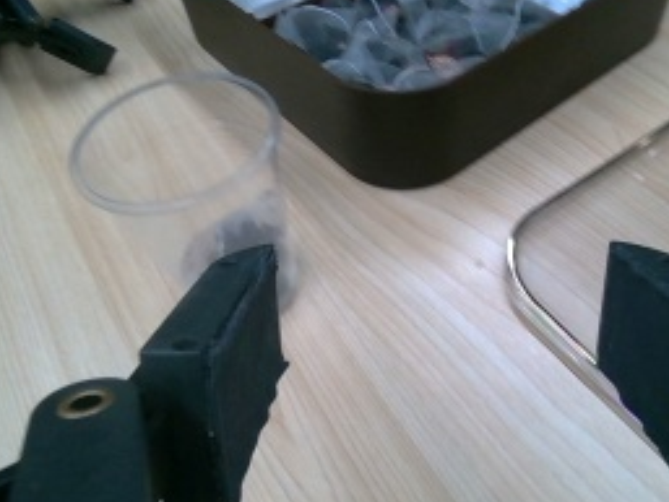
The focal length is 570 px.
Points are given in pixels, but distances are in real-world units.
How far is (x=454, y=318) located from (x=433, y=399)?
1.51 inches

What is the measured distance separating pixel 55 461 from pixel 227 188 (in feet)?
0.440

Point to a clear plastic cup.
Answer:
(183, 175)

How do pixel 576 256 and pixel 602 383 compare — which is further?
pixel 576 256

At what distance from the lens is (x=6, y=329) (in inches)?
10.93

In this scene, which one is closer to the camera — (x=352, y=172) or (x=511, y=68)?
(x=511, y=68)

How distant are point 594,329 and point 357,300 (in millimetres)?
104

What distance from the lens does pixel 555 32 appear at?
0.269 metres

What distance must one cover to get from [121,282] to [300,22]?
16.4 centimetres

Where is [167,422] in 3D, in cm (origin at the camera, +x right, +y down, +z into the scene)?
(-2.0, 2.1, 7.2)

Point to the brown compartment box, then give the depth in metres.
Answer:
(428,35), 0.286 metres

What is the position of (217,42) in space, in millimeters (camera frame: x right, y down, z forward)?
(-73, -133, 367)

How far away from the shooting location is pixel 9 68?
0.416 m

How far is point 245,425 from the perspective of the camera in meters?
0.082

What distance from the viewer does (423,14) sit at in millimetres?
317

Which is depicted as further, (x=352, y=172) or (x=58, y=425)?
(x=352, y=172)

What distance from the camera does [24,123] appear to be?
1.231 ft

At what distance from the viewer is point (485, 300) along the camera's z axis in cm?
24.8

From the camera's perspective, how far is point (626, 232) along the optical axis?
257mm
